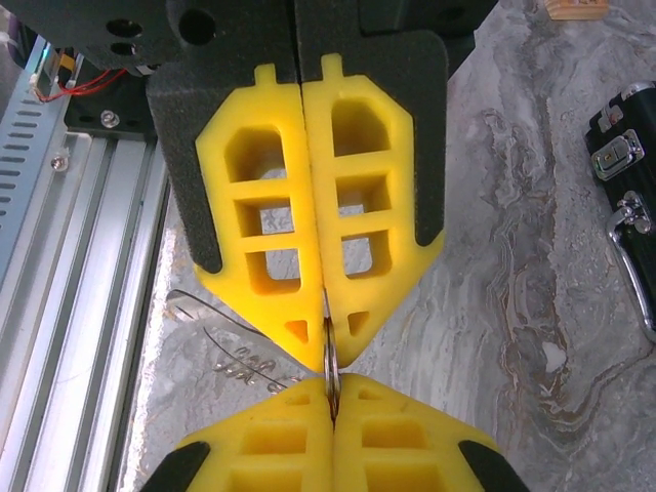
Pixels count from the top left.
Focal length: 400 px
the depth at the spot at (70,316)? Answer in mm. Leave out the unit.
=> 265
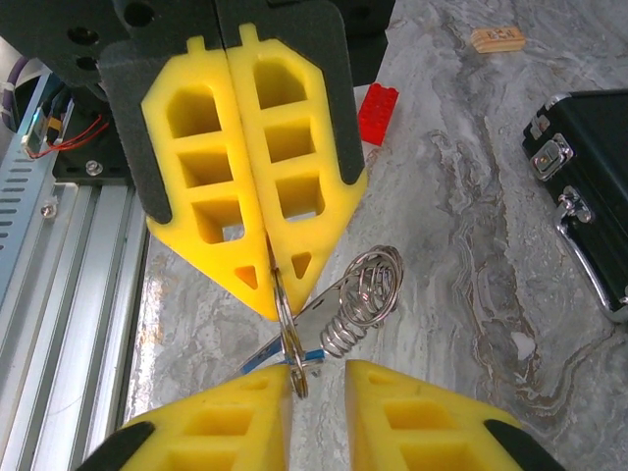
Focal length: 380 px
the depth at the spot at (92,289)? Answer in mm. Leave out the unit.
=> 289
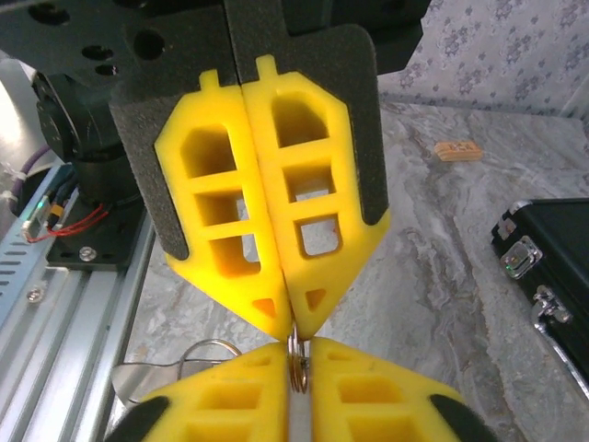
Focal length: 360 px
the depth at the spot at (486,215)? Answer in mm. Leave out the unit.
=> 443
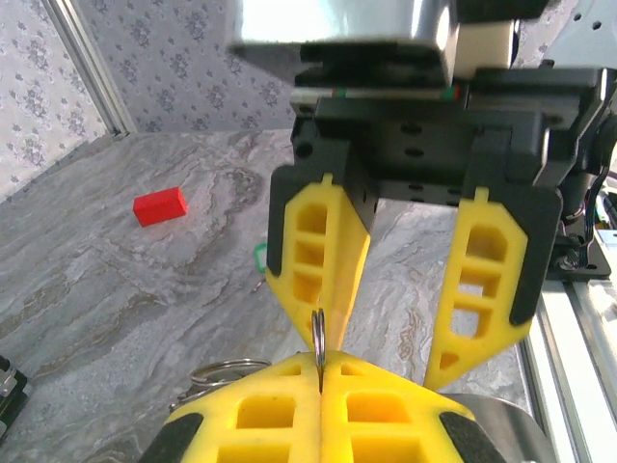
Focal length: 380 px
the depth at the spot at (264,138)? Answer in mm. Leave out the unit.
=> 648
